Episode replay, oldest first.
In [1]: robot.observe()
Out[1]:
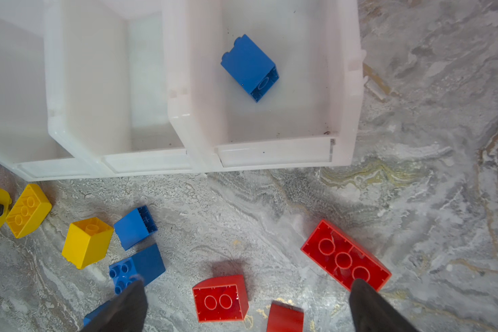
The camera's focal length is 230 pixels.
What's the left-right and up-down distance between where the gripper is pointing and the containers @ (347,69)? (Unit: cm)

6.1 to the right, then 7.3 up

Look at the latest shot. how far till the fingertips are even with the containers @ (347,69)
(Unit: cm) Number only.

8.1

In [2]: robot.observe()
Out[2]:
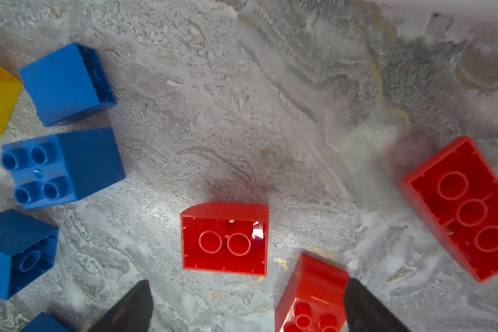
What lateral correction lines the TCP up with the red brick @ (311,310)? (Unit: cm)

3.9 to the right

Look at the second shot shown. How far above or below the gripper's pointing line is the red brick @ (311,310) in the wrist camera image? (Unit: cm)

4.4 down

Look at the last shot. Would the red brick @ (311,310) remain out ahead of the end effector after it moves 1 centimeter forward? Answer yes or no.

yes

